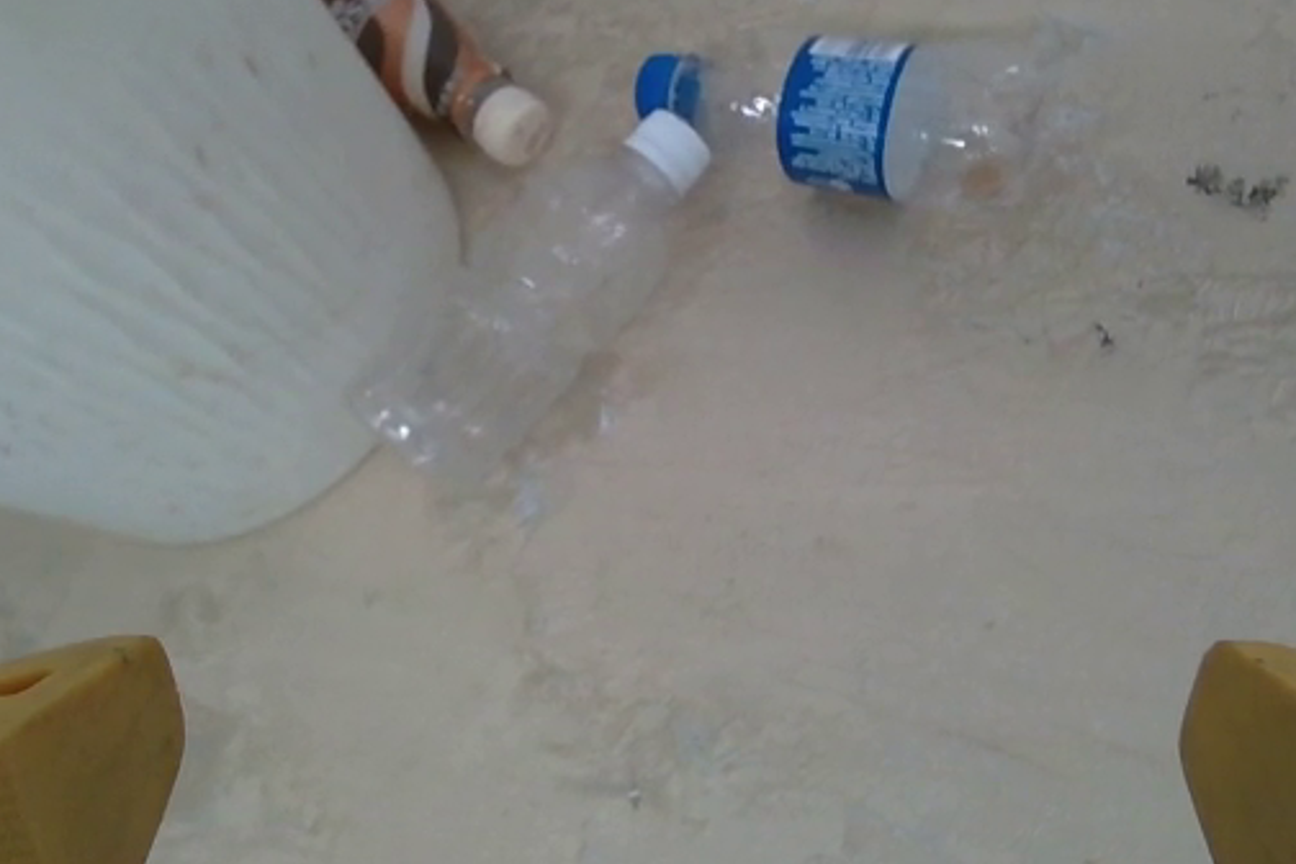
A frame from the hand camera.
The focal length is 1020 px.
> Let's figure out how wide the bottle at [572, 263] is. Answer in meters.
0.063m.
> Does the blue label at [842, 83] fit in 0.07m of space side to side? Answer yes or no.
Yes.
> Report the longest visible dimension of the bottle at [572, 263]. Answer in meters.
0.167m.
> From this vantage point, how far off is the bottle at [572, 263] in meters?
0.369m.
